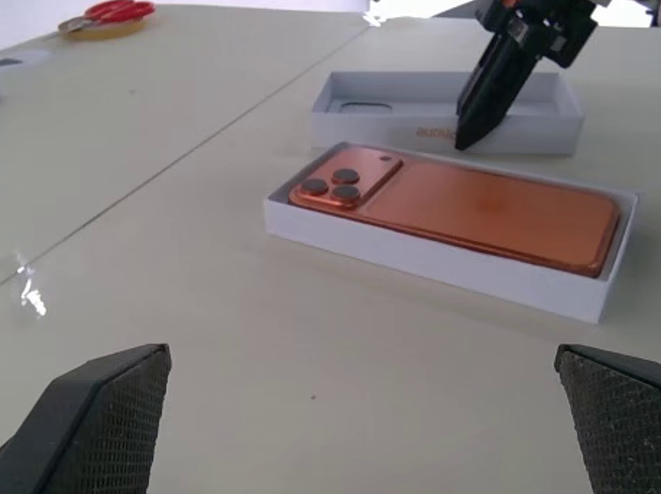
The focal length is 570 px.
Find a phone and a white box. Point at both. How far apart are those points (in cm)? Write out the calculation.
Phone: pixel (547, 224), depth ≈ 26.9 cm
White box: pixel (569, 295), depth ≈ 24.2 cm
Difference in the image plane ≈ 3.4 cm
Depth difference = 26.9 − 24.2 = 2.7 cm
Distance = √(difference in the image plane² + depth difference²) = √(3.4² + 2.7²) = 4.3 cm
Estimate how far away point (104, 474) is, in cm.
7.3
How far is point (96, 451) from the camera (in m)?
0.071
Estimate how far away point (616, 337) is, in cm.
22.9
